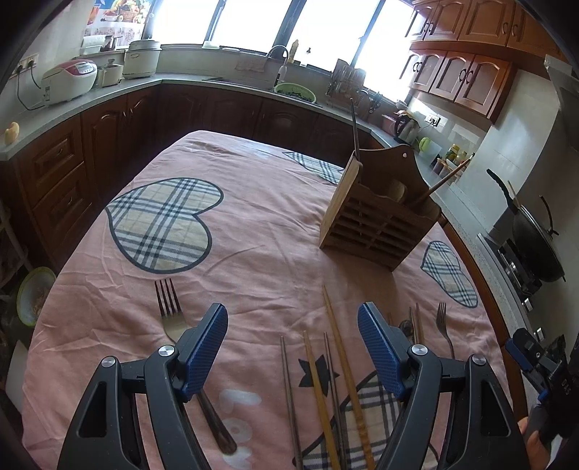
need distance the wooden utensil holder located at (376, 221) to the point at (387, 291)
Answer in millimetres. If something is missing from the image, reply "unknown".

about 109 mm

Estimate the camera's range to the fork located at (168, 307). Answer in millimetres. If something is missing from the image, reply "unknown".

about 191 mm

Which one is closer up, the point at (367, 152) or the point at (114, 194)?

the point at (367, 152)

